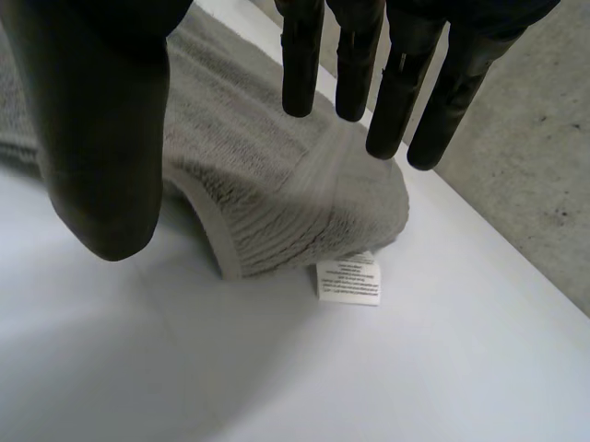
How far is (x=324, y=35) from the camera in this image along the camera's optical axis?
707 mm

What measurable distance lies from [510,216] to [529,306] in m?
0.159

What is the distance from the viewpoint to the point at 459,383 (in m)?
0.285

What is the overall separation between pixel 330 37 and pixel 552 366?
63.4 centimetres

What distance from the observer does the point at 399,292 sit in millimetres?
320

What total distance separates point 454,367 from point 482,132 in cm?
39.3

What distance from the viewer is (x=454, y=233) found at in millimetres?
458

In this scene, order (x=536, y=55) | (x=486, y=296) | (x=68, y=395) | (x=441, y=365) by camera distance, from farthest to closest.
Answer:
(x=536, y=55) > (x=486, y=296) > (x=441, y=365) > (x=68, y=395)

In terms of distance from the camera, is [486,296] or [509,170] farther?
[509,170]

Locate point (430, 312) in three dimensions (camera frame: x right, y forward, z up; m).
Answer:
(0.123, 0.323, -0.084)

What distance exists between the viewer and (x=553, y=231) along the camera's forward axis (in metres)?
0.502

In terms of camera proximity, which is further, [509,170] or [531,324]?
[509,170]

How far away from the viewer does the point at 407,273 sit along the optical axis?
346mm

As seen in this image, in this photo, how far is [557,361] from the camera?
0.369 m

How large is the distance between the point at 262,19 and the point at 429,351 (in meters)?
0.716

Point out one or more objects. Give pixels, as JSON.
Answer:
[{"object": "white label", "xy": [349, 279]}]

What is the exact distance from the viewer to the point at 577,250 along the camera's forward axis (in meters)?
0.487

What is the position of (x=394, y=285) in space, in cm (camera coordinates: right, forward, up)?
(9.1, 32.3, -6.0)
